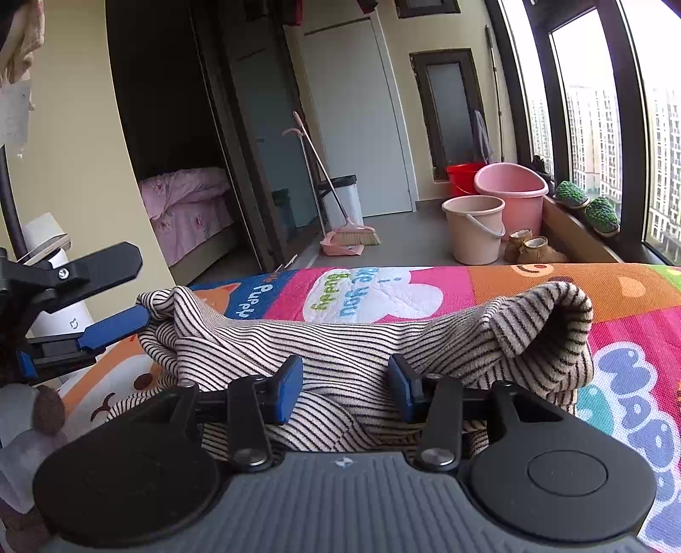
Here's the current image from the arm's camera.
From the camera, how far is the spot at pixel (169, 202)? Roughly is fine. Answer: 1.5 metres
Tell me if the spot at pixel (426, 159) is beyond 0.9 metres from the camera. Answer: yes
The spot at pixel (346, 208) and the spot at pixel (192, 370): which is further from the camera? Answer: the spot at pixel (346, 208)
